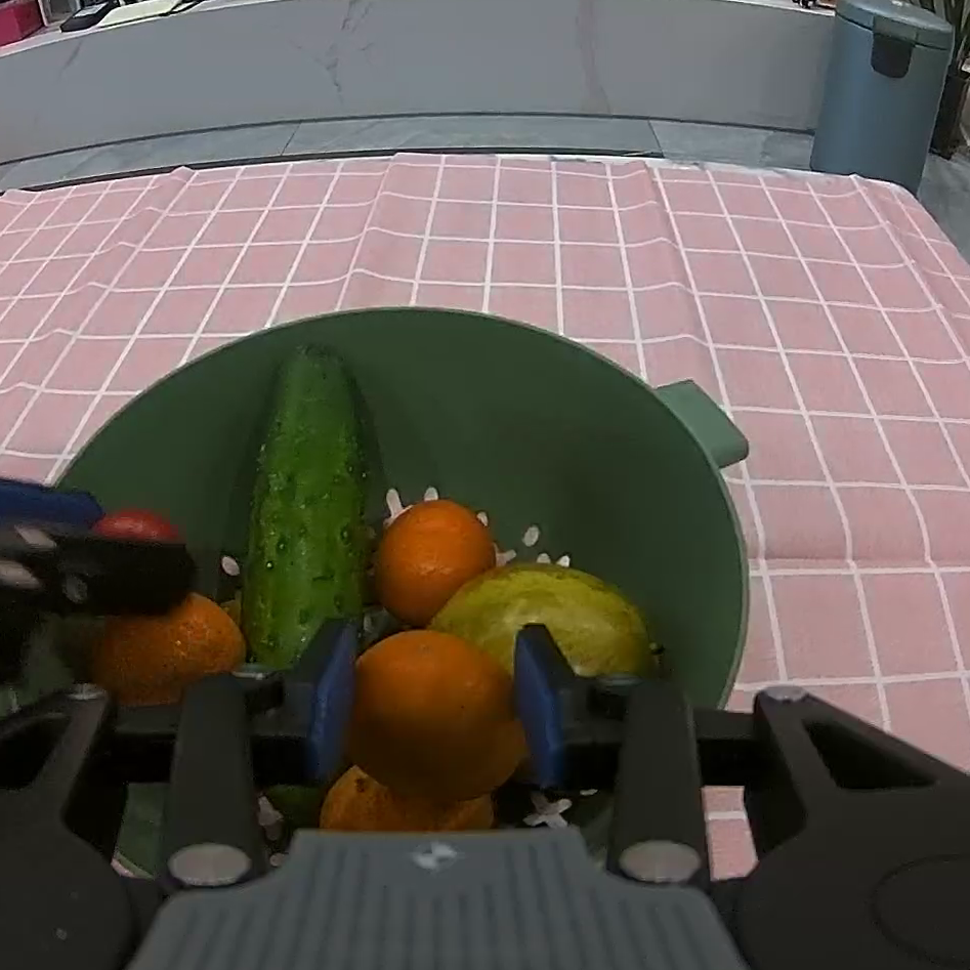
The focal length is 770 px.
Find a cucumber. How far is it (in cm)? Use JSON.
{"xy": [309, 509], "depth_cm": 22.2}
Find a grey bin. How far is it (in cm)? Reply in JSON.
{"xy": [884, 77], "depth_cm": 108.6}
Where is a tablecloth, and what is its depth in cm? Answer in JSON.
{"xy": [654, 232], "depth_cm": 43.6}
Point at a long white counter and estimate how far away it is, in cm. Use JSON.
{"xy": [345, 38], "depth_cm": 146.0}
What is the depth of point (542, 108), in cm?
155.3
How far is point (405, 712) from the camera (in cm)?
14.0
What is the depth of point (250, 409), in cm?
25.5
